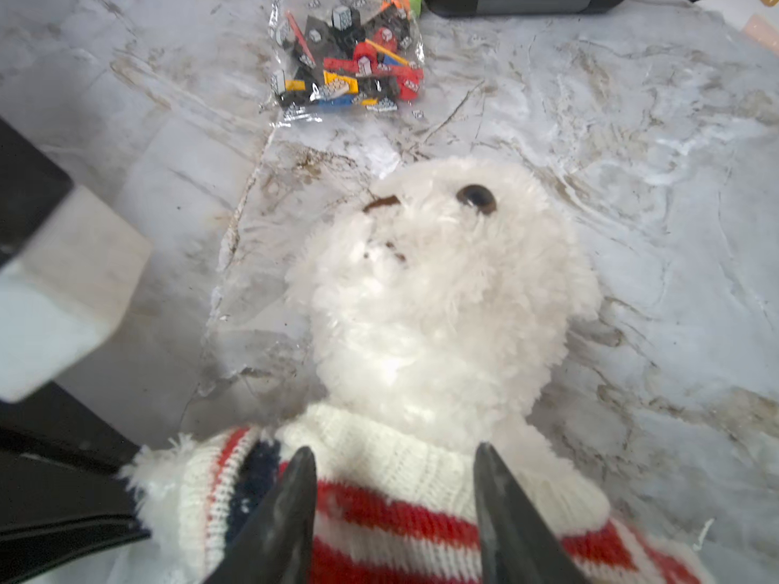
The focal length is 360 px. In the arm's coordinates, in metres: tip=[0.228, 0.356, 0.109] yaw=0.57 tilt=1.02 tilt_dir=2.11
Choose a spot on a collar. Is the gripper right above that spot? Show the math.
Collar: at (391, 442)
Going straight down, the gripper lands at: (389, 468)
Error right in the picture: about 0.001 m
Error up in the picture: about 0.007 m
Picture right, in the arm's axes = (cos(yaw), sin(yaw)) = (cos(0.57), sin(0.57)) = (0.842, 0.540)
Picture up, in the arm's axes = (-sin(yaw), cos(yaw)) = (-0.540, 0.842)
Move = error right * picture right + error up * picture up = 0.001 * (0.842, 0.540) + 0.007 * (-0.540, 0.842) = (-0.003, 0.006) m
New position = tip + move = (0.228, 0.356) + (-0.003, 0.006) = (0.225, 0.362) m
Distance to move = sqrt((-0.003)^2 + 0.006^2) = 0.007 m
Lined up (within 0.02 m)? 0.007 < 0.02, so yes
